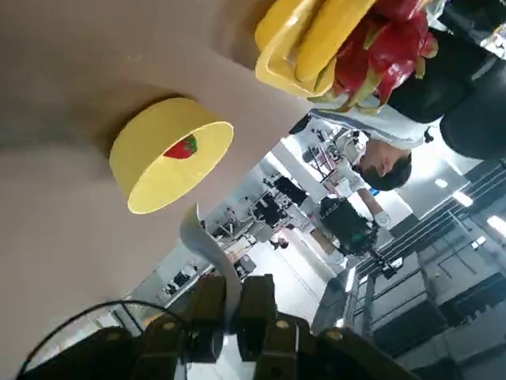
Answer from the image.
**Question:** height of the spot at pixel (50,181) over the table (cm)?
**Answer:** 0.0 cm.

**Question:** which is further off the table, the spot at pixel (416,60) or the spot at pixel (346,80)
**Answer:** The spot at pixel (416,60).

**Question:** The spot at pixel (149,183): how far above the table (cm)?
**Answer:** 2.8 cm.

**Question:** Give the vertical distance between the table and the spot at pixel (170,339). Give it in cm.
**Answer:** 14.8 cm.

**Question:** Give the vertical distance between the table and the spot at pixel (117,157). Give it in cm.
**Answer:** 1.6 cm.

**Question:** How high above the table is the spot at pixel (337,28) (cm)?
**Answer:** 3.9 cm.

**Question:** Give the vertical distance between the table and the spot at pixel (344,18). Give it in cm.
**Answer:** 4.1 cm.

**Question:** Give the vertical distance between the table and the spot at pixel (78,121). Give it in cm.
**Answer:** 0.0 cm.

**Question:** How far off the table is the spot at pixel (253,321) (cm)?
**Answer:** 16.4 cm.

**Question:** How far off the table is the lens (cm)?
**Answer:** 14.5 cm.

